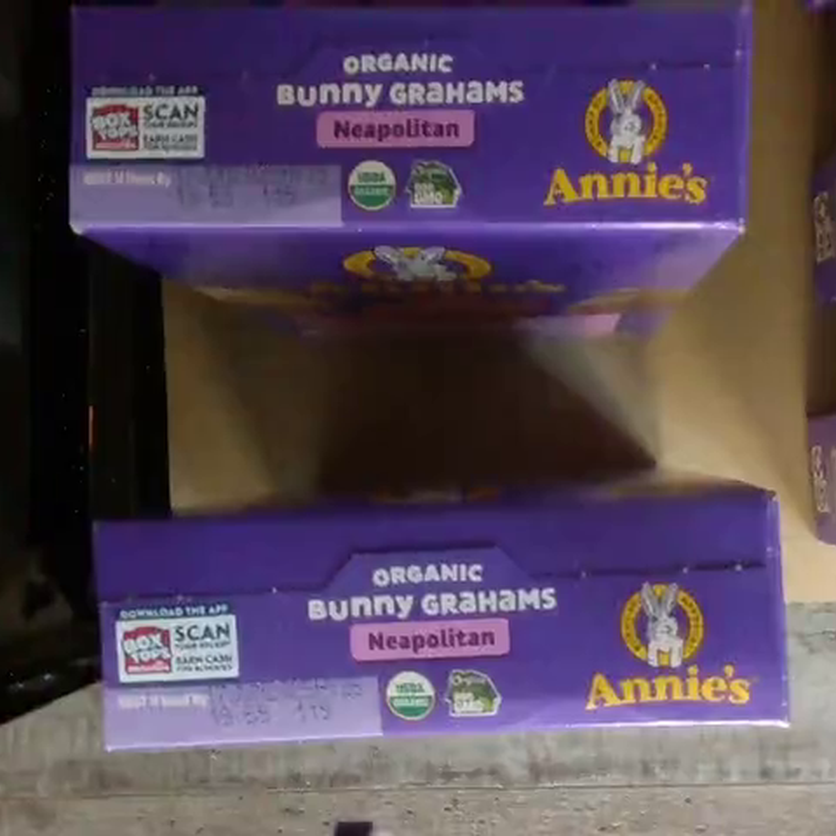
- Can I get the width of the purple box at (610, 605) (cm)? Digits only.
= 4.6
- Along its longest axis, how long is the purple box at (610, 605) (cm)? Digits only.
= 13.4
